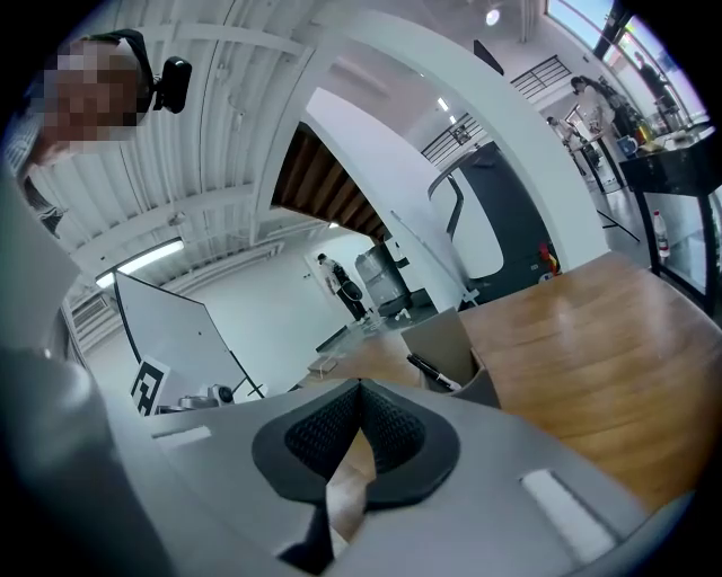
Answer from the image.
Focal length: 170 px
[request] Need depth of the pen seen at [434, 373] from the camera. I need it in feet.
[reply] 0.7 ft
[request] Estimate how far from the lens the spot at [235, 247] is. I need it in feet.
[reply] 9.1 ft
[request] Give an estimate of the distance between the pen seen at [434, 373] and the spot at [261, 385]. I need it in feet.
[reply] 9.7 ft
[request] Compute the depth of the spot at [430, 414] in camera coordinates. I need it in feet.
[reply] 0.2 ft
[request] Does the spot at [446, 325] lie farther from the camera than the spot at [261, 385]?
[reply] no
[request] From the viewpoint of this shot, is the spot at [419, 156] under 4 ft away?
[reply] no
